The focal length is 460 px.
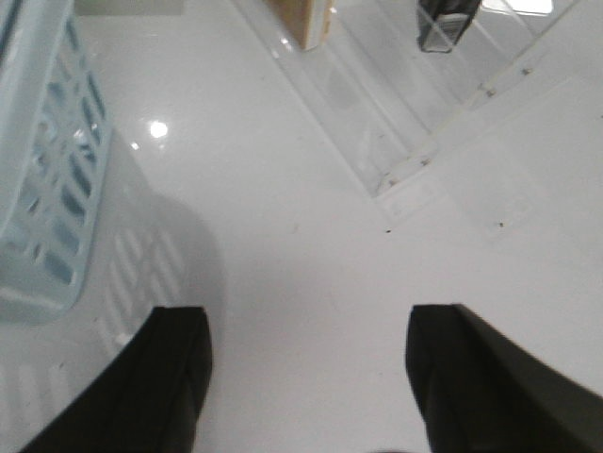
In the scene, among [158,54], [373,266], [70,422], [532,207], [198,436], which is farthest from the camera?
[158,54]

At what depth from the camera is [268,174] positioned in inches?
14.44

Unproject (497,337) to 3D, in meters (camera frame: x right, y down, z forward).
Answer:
(0.040, 0.025, 0.095)

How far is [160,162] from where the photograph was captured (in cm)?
36.3

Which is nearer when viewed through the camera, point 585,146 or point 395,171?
point 395,171

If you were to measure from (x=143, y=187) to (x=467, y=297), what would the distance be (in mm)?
257

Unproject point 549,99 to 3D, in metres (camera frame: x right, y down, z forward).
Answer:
(0.219, -0.101, 0.408)

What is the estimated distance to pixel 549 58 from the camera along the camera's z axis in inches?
16.71

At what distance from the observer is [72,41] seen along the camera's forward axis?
25.4cm

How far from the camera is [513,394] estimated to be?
0.081m

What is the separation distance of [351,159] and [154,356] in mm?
299

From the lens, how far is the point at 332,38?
415 mm

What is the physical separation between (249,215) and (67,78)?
15.2 cm

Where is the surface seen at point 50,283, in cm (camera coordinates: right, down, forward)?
(-14.0, 3.8, 26.4)

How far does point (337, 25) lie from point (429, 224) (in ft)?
0.649

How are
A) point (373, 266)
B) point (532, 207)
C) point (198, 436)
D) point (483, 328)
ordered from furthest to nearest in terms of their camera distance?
point (532, 207) → point (373, 266) → point (198, 436) → point (483, 328)

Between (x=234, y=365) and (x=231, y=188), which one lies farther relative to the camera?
(x=231, y=188)

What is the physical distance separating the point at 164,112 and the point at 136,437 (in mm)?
337

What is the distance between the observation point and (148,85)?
0.386 m

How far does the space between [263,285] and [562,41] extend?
35.5cm

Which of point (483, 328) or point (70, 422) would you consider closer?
point (70, 422)

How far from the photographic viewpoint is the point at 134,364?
0.092m

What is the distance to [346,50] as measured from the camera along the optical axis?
0.412m
